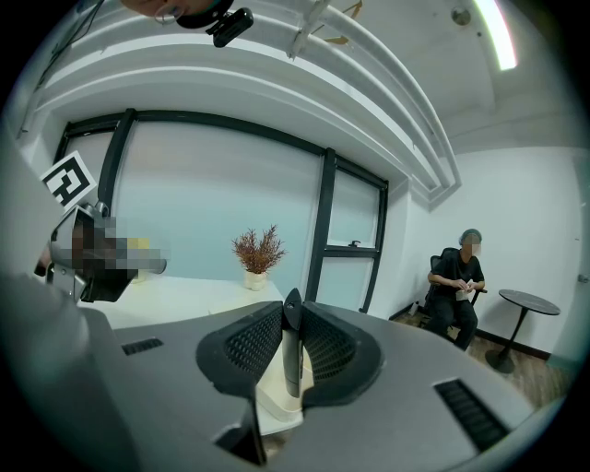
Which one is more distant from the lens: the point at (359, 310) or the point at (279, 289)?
point at (359, 310)
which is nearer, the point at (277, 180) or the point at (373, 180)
point at (277, 180)
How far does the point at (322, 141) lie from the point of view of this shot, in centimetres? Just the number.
100.2
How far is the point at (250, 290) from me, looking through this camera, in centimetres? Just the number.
56.1
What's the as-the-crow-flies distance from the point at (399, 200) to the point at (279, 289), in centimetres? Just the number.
157.5
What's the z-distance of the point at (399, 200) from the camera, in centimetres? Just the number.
133.0
